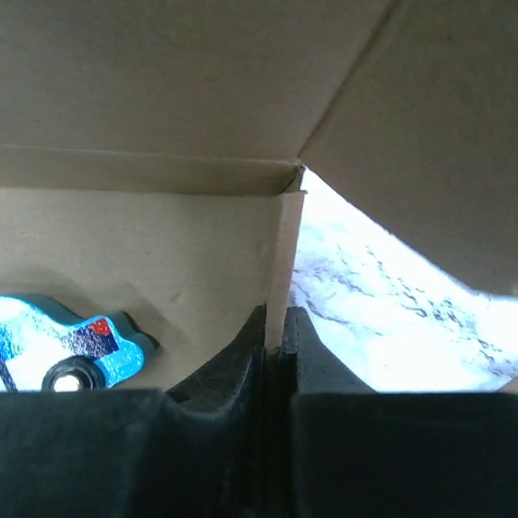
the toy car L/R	left
